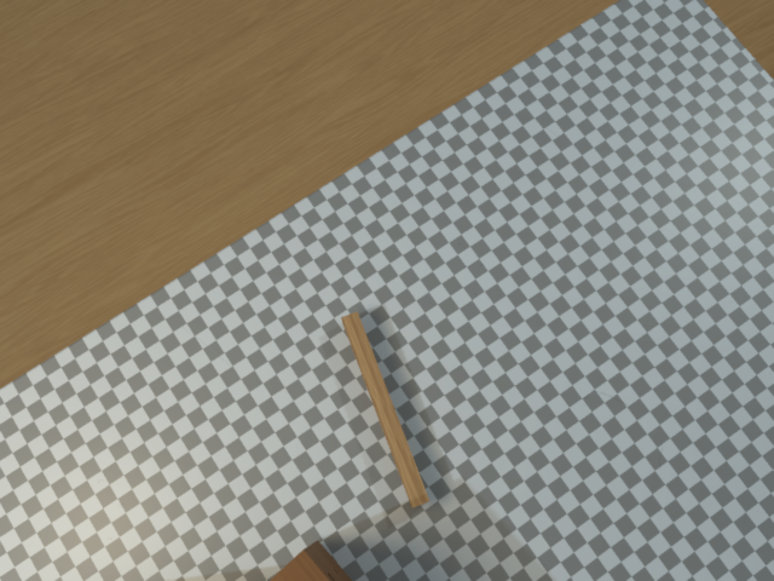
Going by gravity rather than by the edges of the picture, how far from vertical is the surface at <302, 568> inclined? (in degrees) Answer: ~90 deg.
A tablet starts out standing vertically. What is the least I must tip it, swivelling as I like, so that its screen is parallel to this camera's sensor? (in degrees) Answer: ~76 deg.
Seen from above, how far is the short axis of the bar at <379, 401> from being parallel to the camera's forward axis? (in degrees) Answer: ~69 deg.
